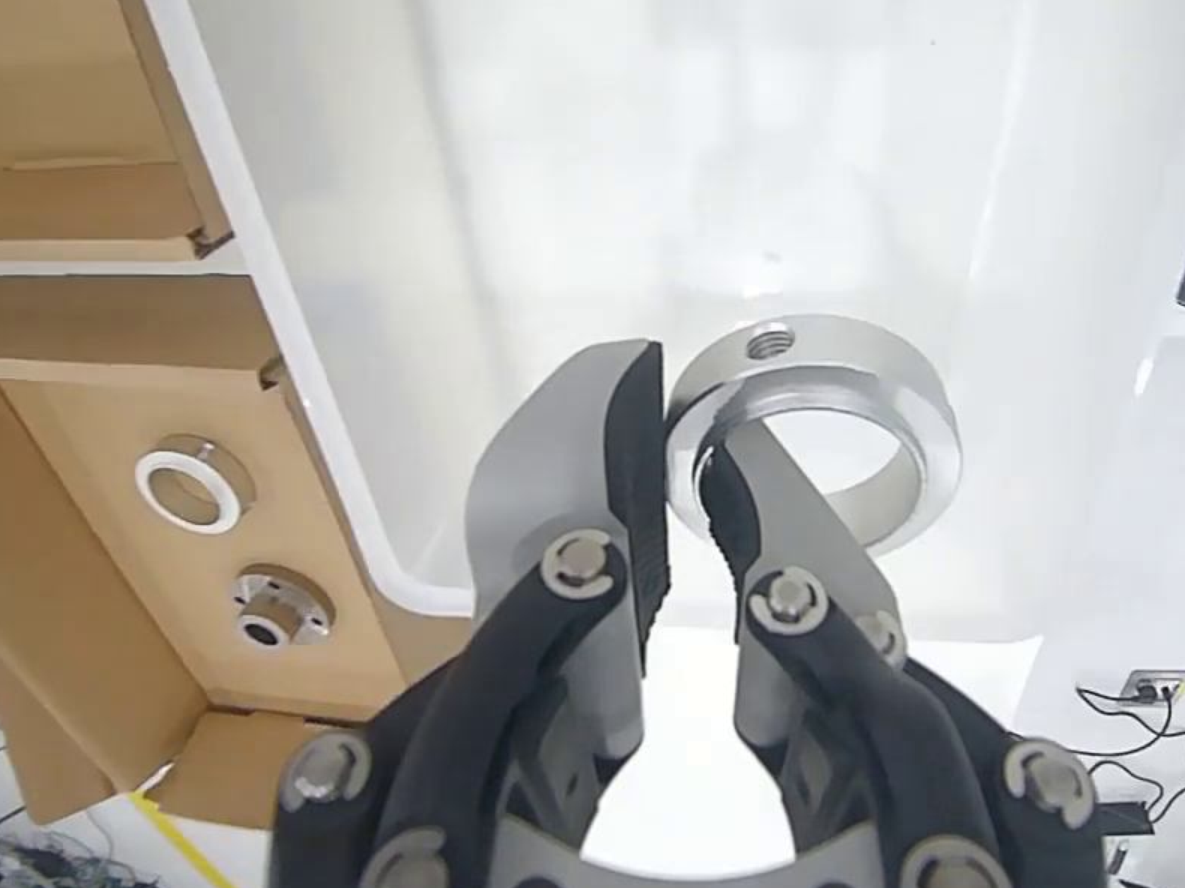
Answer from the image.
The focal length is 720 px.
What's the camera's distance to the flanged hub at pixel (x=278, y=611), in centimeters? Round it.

Roughly 37 cm.

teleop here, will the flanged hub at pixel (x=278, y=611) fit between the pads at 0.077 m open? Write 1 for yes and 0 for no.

1

